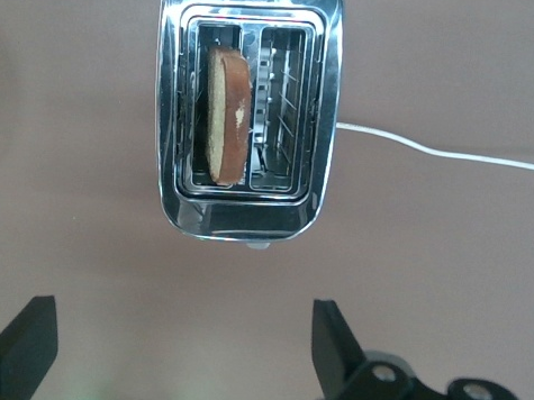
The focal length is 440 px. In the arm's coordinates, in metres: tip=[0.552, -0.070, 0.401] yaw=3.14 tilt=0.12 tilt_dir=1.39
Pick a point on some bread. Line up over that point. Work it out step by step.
Bread: at (228, 70)
Spot straight below the gripper: (207, 161)
Offset right in the picture ≈ 0.018 m
Offset up in the picture ≈ 0.079 m
Picture right, in the arm's axes = (cos(yaw), sin(yaw)) = (cos(3.14), sin(3.14)) = (-1.000, 0.002)
Picture up, in the arm's axes = (-sin(yaw), cos(yaw)) = (-0.002, -1.000)
Move = offset right × picture right + offset up × picture up = 0.018 × (-1.000, 0.002) + 0.079 × (-0.002, -1.000) = (-0.018, -0.079) m
Goal = tip + move = (0.552, -0.070) + (-0.018, -0.079) = (0.534, -0.149) m
Distance to move = √((-0.018)² + (-0.079)²) = 0.081 m
Already lined up (within 0.02 m)? 0.081 ≥ 0.02, so no
